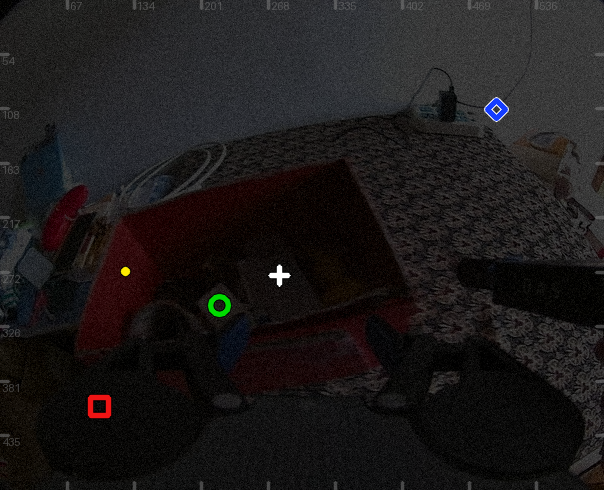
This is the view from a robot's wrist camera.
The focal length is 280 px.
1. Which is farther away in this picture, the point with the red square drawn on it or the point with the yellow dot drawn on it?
the point with the yellow dot drawn on it
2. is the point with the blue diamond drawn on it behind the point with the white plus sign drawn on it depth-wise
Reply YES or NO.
YES
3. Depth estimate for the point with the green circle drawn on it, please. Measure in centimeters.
29.9 centimetres
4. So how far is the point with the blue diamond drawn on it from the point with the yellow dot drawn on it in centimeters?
94.0 centimetres
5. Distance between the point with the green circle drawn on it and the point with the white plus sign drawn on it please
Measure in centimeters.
7.7 centimetres
